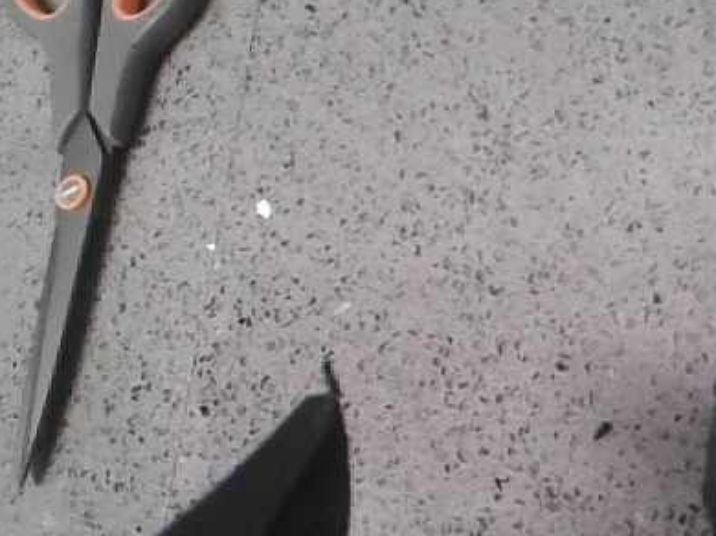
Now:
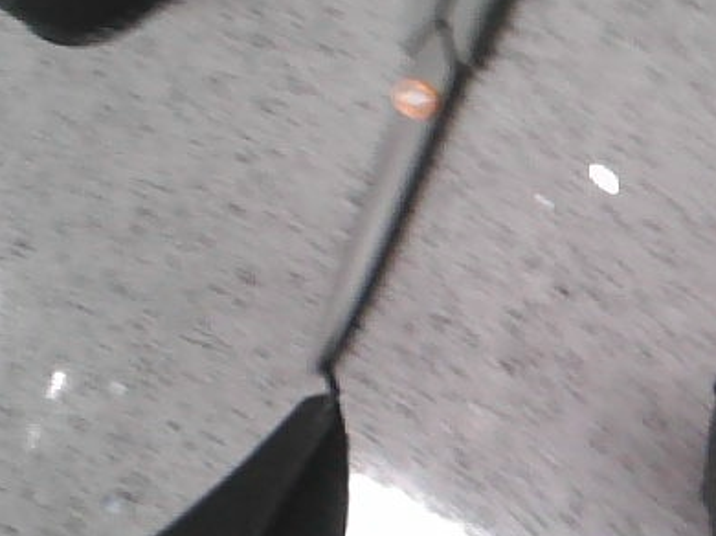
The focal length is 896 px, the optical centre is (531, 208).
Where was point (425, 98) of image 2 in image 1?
[74, 187]
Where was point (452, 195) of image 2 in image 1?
[130, 270]
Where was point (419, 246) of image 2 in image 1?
[108, 328]
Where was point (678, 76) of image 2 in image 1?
[309, 97]
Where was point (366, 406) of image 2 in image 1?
[79, 496]
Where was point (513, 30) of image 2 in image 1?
[159, 103]
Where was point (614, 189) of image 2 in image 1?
[271, 215]
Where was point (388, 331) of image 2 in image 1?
[89, 417]
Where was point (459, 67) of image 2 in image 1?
[113, 150]
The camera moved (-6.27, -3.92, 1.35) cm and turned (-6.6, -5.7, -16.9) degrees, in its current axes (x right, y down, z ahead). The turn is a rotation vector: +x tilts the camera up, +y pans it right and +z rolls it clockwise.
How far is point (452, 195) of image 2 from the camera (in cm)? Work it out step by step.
Same point in image 1: (130, 270)
Lens distortion: small
Corrected for the turn = (130, 270) rotated by (6.6, 5.7, 16.9) degrees = (244, 65)
Parallax in x = 244 - 452 = -208 px
Pixels from centre = 244 - 531 = -287 px
Depth = (focal length * move right - pixels from centre * move ahead) / parallax = (896 * (-6.27) - (-287) * 1.35) / (-208) = (-5617.92 - (-387.45)) / (-208) = -5230.47 / (-208) = 25.1 cm
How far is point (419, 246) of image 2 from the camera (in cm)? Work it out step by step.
Same point in image 1: (108, 328)
Lens distortion: small
Corrected for the turn = (108, 328) rotated by (6.6, 5.7, 16.9) degrees = (211, 113)
Parallax in x = 211 - 419 = -208 px
Pixels from centre = 211 - 531 = -320 px
Depth = (focal length * move right - pixels from centre * move ahead) / parallax = (896 * (-6.27) - (-320) * 1.35) / (-208) = (-5617.92 - (-432)) / (-208) = -5185.92 / (-208) = 24.9 cm
